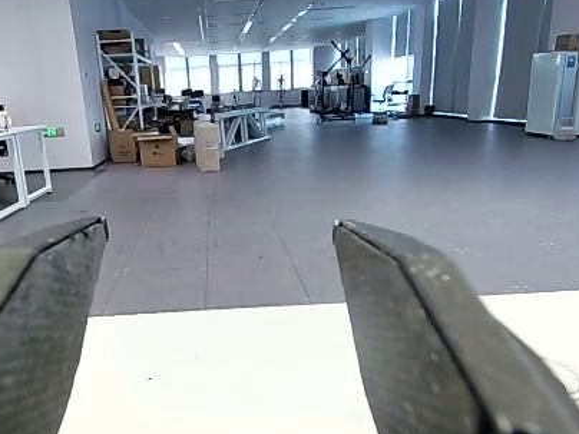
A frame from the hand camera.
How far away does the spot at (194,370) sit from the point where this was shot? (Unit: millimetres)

376

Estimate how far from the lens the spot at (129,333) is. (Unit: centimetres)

42.8

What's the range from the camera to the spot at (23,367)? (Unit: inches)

2.3

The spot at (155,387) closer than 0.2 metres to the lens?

No.

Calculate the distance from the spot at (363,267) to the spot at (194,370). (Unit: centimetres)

33.3

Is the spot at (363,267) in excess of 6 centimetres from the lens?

Yes.

